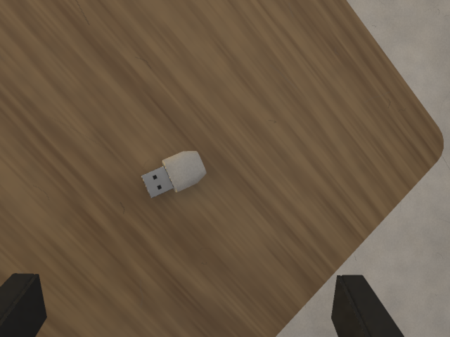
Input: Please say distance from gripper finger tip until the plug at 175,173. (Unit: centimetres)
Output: Around 7 cm, I'd say.
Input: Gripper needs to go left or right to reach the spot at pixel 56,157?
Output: The spot at pixel 56,157? left.
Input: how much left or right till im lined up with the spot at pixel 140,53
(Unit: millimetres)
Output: From here, 29 mm left.
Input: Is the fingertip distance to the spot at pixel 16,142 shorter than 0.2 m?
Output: yes
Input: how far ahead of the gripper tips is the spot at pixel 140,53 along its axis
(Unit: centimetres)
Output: 9 cm more.
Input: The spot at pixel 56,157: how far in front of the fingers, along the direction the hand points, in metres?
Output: Roughly 0.06 m.
